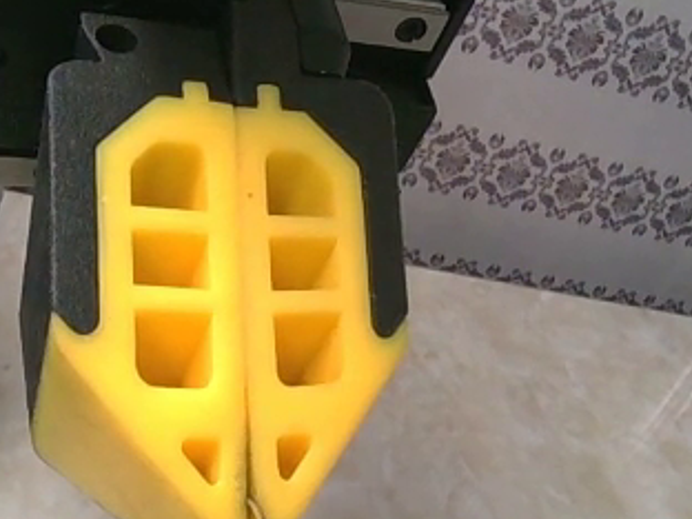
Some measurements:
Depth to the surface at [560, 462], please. 0.622 m.
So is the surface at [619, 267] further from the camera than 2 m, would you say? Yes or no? No.
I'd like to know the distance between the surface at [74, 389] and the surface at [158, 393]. 0.011 m.
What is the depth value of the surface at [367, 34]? 0.165 m.
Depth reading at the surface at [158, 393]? 0.109 m.
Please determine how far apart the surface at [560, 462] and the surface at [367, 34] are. 0.514 m.
